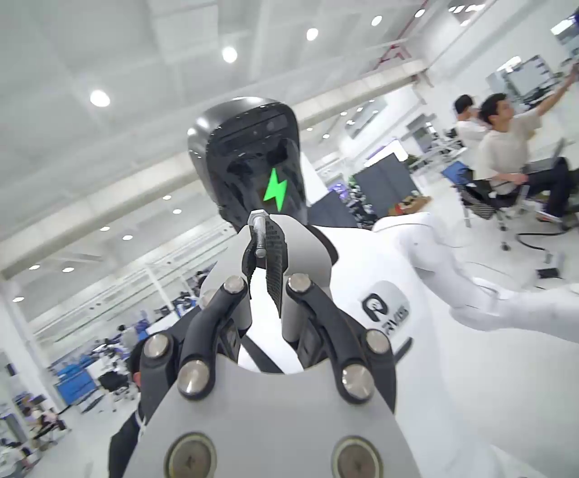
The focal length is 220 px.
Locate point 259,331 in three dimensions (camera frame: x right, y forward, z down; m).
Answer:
(-0.025, 0.296, 0.140)

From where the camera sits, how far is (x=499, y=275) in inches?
65.76

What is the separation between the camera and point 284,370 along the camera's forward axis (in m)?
0.261

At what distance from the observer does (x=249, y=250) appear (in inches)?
4.31

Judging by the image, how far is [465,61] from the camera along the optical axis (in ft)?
12.263

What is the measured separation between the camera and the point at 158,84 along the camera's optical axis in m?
2.934

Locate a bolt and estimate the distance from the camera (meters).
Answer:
[259, 234], 0.129 meters

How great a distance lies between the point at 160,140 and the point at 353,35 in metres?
4.031

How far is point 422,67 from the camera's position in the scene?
455.8cm

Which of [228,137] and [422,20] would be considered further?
[422,20]

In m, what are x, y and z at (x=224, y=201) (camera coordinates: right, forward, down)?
(-0.078, 0.317, -0.040)

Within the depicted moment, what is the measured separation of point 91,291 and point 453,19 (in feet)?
31.292

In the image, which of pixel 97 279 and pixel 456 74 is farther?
pixel 97 279

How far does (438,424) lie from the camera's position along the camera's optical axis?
0.944 feet

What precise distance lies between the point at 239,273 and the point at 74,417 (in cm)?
625.4

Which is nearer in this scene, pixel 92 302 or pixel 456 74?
pixel 456 74

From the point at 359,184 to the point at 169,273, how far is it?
15.670 ft

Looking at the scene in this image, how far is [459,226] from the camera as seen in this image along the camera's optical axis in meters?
2.733
